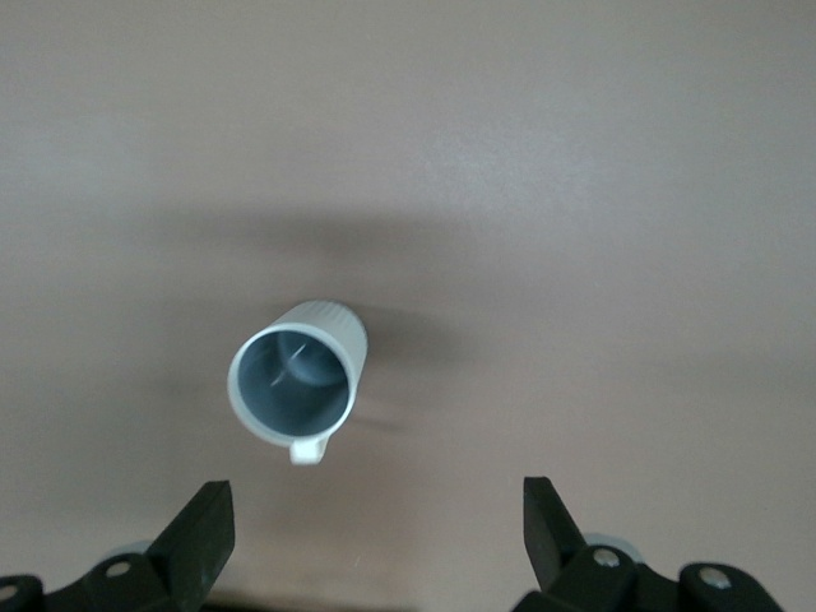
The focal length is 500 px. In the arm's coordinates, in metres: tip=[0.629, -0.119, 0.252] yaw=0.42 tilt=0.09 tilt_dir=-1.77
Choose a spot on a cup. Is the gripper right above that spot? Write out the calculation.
Cup: at (293, 379)
Where the gripper would land: (410, 323)
Gap right in the image ≈ -0.097 m
Gap up in the image ≈ -0.045 m
Image right, in the arm's axes = (cos(yaw), sin(yaw)) = (cos(0.42), sin(0.42)) = (0.913, 0.408)
Image up, in the arm's axes = (-sin(yaw), cos(yaw)) = (-0.408, 0.913)
Move = gap right × image right + gap up × image up = -0.097 × (0.913, 0.408) + (-0.045) × (-0.408, 0.913) = (-0.070, -0.081) m
Target = tip + move = (0.629, -0.119) + (-0.070, -0.081) = (0.559, -0.200) m
Distance to move = √((-0.070)² + (-0.081)²) = 0.107 m
Lined up (within 0.02 m)? 0.107 ≥ 0.02, so no
